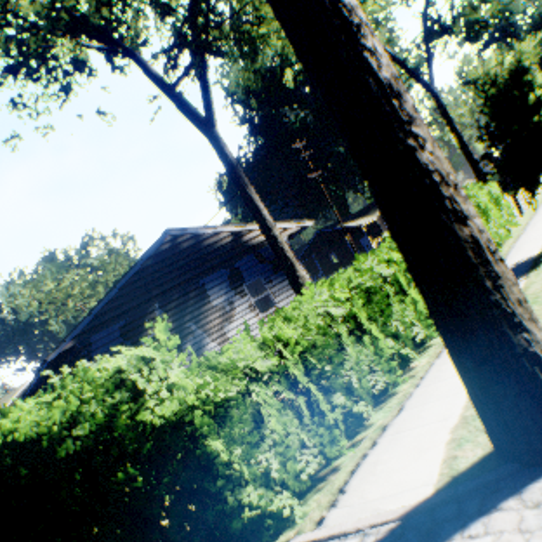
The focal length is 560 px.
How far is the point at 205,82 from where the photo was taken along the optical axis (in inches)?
823

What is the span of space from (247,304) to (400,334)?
1292 centimetres

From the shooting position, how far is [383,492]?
229 inches

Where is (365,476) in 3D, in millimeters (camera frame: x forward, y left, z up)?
(6473, -1150, -2529)

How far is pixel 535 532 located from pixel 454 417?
2936mm

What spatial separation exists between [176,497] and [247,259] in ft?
58.4

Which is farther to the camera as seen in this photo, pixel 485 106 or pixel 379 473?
pixel 485 106

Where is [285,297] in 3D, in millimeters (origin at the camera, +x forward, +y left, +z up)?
(24041, -591, -1339)

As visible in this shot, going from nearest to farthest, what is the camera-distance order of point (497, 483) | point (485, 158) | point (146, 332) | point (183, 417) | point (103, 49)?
1. point (497, 483)
2. point (183, 417)
3. point (485, 158)
4. point (146, 332)
5. point (103, 49)

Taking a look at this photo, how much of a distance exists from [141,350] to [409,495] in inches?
145

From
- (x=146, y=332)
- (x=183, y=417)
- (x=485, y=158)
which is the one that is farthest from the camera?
(x=146, y=332)

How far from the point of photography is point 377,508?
5514 mm

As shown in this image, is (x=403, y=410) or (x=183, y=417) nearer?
(x=183, y=417)

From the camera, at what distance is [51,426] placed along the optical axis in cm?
641

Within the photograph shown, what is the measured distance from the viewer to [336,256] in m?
77.0

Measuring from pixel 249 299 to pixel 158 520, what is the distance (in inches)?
676

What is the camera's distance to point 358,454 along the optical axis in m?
7.34

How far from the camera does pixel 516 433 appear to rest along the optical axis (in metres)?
4.92

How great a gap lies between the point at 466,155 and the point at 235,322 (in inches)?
782

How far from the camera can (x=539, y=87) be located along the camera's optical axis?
14417 mm

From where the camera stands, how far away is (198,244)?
22.9 meters

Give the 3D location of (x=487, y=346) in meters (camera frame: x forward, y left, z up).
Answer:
(4.93, -1.90, -0.70)

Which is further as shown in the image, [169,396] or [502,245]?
[502,245]
